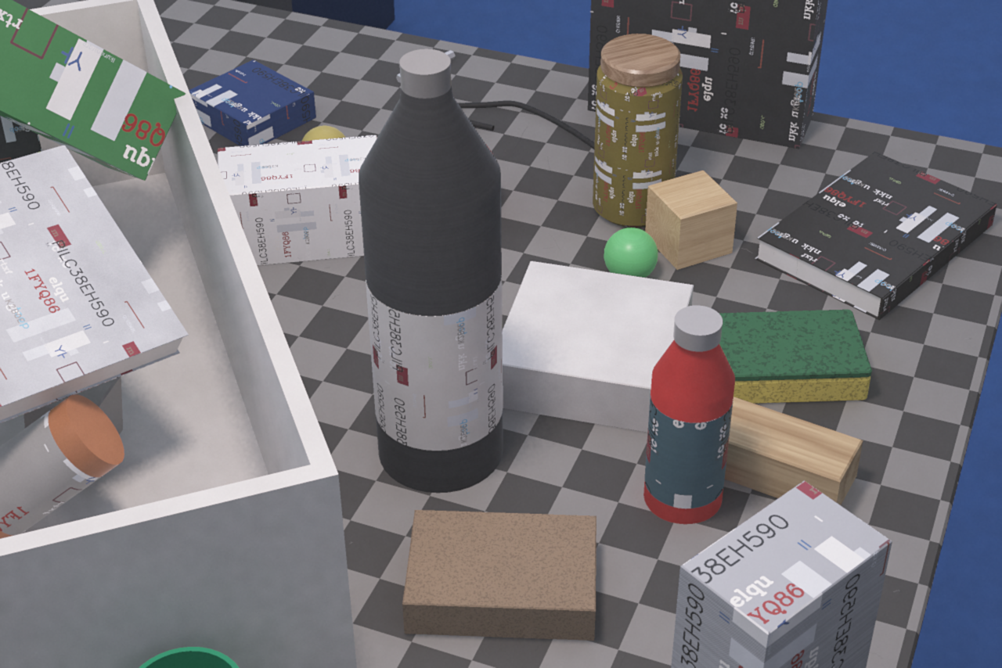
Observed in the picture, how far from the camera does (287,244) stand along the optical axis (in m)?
1.31

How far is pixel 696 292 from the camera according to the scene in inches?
50.90

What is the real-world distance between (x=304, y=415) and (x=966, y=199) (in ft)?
2.21

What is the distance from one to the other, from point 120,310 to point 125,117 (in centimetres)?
18.9

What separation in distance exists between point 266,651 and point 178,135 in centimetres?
44.6

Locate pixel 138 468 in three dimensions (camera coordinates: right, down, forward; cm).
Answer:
(-25.2, 9.3, 113.8)

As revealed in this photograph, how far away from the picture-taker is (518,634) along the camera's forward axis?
1018 mm

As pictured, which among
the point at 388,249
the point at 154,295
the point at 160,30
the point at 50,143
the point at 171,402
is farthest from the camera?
the point at 50,143

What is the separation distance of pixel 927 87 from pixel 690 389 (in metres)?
2.33

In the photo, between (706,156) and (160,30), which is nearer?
(160,30)

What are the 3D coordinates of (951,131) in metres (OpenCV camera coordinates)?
(0.843, -0.379, 3.060)

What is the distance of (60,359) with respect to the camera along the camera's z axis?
1.02 m

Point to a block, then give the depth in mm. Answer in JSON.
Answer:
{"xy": [788, 453], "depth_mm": 1097}

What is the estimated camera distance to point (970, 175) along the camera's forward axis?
141.9 centimetres

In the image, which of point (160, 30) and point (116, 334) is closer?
point (116, 334)

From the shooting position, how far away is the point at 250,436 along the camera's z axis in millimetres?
1162

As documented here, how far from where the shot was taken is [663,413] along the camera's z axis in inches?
41.15

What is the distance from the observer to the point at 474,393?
107.5 cm
